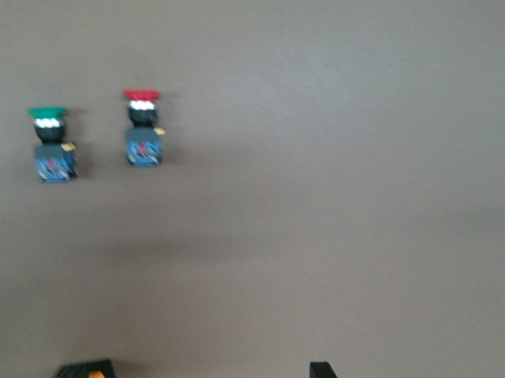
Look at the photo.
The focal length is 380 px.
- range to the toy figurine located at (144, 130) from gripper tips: 0.29 metres
